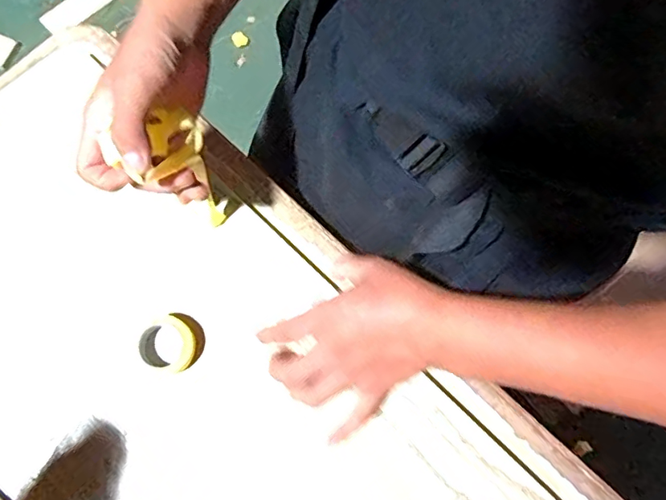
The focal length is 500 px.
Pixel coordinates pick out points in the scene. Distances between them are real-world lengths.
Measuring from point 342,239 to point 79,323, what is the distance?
0.325 metres

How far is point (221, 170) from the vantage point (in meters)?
0.488

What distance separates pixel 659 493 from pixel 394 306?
1.440 meters

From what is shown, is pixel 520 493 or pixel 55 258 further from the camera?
pixel 55 258

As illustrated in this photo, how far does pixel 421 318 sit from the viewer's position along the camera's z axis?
1.229 feet

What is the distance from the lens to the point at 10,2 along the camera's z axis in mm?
1917

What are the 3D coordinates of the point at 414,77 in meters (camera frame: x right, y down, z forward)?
(0.046, -0.098, 0.289)

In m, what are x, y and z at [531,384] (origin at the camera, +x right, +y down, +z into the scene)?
(0.135, 0.092, 0.354)

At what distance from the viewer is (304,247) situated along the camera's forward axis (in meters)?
0.486

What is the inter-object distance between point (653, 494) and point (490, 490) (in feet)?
4.222

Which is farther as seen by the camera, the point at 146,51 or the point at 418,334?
the point at 418,334

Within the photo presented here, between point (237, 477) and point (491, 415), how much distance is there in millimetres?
292

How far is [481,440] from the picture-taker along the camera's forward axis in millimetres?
437

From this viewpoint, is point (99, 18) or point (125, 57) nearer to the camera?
point (125, 57)

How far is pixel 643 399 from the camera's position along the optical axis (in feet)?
1.049

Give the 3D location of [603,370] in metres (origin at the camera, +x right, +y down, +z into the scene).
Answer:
(0.169, 0.075, 0.327)

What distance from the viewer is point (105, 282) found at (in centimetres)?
57.2

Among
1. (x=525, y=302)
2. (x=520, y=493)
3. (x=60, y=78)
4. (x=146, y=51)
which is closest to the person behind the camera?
(x=146, y=51)

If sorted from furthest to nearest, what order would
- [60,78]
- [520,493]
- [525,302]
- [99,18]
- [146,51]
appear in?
[99,18] > [60,78] > [520,493] > [525,302] > [146,51]

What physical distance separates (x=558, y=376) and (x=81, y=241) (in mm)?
506

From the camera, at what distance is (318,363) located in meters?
0.396

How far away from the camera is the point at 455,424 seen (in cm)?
44.8

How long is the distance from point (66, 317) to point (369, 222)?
0.381m
